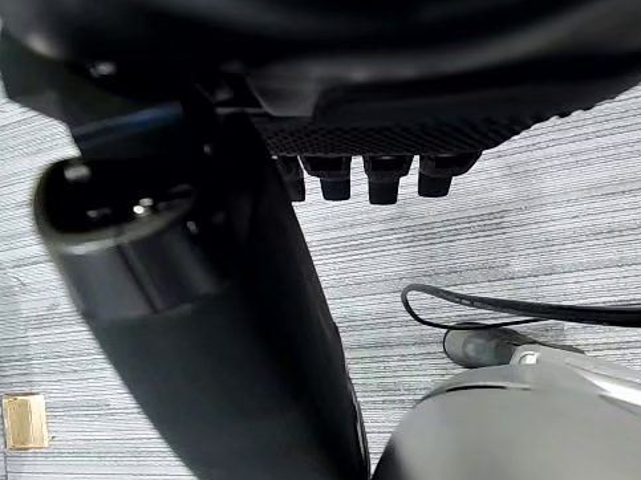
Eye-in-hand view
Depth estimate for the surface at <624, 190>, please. About 53.3cm.
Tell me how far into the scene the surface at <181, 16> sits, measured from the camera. About 5.1cm.
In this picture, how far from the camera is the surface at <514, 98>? About 6.0cm.
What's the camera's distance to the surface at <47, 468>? About 82.9cm.
